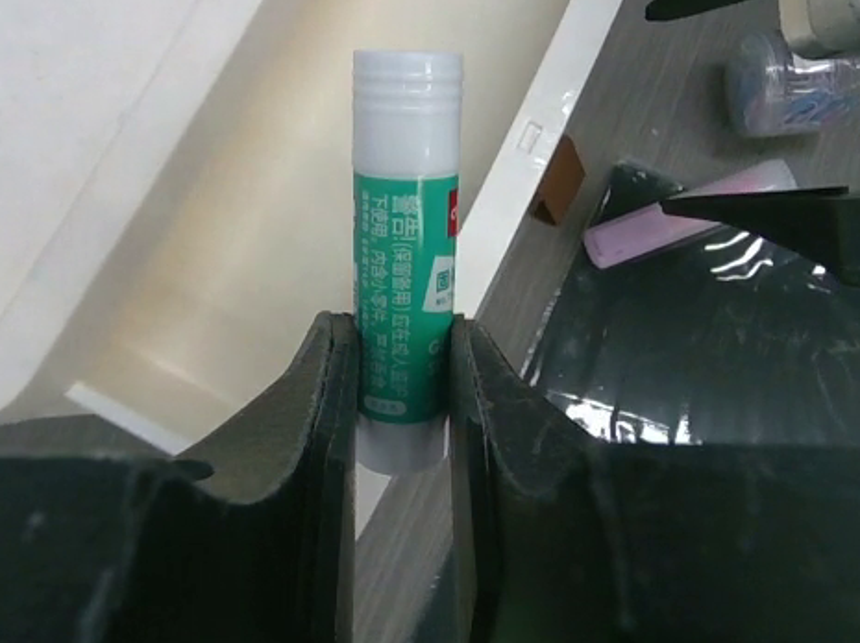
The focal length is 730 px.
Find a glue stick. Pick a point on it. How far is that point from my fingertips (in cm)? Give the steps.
Where the fingertips would meet: at (403, 329), depth ≈ 14.9 cm
Glue stick: at (407, 93), depth ≈ 11.9 cm
Forward = object depth - fingertip depth = 11.9 - 14.9 = -3.0 cm
Right of the fingertips ≈ 0.1 cm
Down from the fingertips ≈ -4.2 cm
Total distance = sqrt(forward^2 + right^2 + down^2) = sqrt((-3.0)^2 + 0.1^2 + (-4.2)^2) = 5.2 cm
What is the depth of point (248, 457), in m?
0.07
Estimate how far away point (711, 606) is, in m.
0.04
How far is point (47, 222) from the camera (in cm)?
19.5
